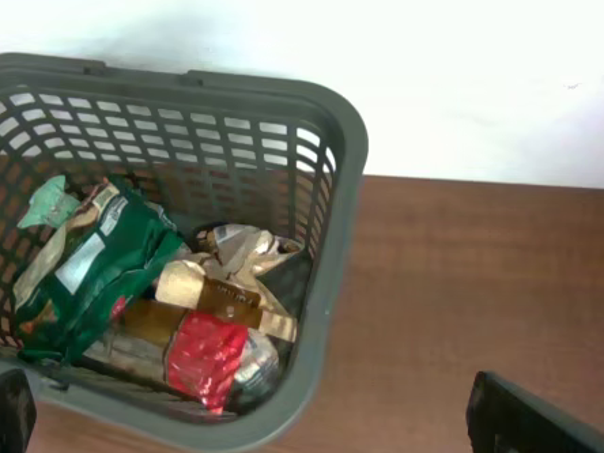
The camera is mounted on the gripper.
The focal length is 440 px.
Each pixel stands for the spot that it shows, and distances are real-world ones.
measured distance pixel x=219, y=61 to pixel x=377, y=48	17.9 cm
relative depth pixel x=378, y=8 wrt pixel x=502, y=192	-22.3 cm
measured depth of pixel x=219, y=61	51.4 cm
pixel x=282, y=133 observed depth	43.3 cm
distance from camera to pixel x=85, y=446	50.8 cm
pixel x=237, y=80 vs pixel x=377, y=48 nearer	pixel x=237, y=80
